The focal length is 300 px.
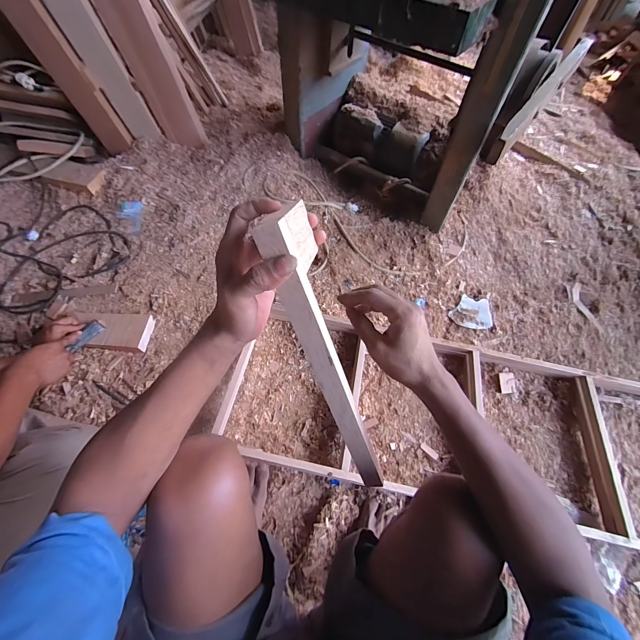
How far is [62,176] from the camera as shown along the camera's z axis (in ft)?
3.439

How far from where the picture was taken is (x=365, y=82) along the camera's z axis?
3.646 ft

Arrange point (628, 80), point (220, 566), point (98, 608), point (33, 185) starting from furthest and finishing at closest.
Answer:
point (628, 80), point (33, 185), point (220, 566), point (98, 608)

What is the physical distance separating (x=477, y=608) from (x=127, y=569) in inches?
13.02

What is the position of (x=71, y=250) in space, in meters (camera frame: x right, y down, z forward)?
(-0.797, -0.222, 0.958)

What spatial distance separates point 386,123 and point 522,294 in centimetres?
75.6

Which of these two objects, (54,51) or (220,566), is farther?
(54,51)

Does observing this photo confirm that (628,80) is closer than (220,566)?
No

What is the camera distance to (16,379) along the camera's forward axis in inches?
21.52

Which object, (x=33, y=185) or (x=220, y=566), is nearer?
(x=220, y=566)

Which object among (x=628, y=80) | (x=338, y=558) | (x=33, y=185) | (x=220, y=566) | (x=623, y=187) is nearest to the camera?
(x=220, y=566)

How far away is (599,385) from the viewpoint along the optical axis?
0.811 m

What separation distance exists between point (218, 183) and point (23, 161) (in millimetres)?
716

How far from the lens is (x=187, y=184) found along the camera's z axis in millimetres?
1037

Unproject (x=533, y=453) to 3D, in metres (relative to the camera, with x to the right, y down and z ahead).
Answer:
(0.515, 0.322, 0.721)

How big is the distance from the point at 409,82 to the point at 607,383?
1.534 m

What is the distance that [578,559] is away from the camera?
0.262 meters

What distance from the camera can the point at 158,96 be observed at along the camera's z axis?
1007 millimetres

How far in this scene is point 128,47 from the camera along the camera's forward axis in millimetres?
906

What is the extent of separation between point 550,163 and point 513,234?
46.1 cm

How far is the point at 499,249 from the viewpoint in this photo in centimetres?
100.9

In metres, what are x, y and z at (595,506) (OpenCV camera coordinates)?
(0.605, 0.411, 0.658)

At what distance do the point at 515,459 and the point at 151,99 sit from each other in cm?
137.3
